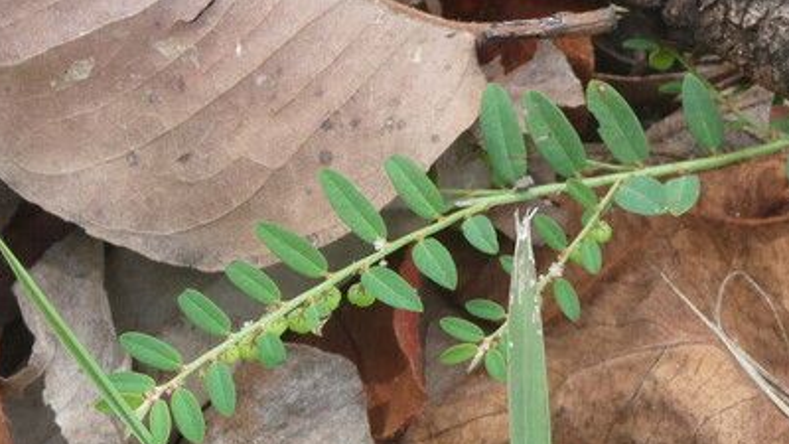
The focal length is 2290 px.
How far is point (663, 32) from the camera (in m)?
0.309
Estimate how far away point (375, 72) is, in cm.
29.6
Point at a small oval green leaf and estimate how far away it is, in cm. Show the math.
Position in the image: (618, 123)
Edges: (590, 79), (640, 164)
Size in the image = √((640 - 590)² + (164 - 79)²) = 99 px
Physical size ≈ 1.3 cm
Distance = focal length · physical size / size in the image = 2290 · 1.3 / 99 = 30.1 cm
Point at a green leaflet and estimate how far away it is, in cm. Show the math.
Position in the image: (502, 135)
Edges: (490, 83), (513, 184)
Size in the image = √((513 - 490)² + (184 - 83)²) = 104 px
Physical size ≈ 1.3 cm
Distance = focal length · physical size / size in the image = 2290 · 1.3 / 104 = 28.6 cm
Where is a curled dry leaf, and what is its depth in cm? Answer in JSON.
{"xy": [705, 393], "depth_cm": 29.3}
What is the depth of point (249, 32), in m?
0.298
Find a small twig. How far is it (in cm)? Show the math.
Position in the image: (549, 24)
Edges: (466, 28), (622, 16)
Size in the image = √((622 - 466)² + (28 - 16)²) = 156 px
Physical size ≈ 2.0 cm
Distance = focal length · physical size / size in the image = 2290 · 2.0 / 156 = 29.4 cm
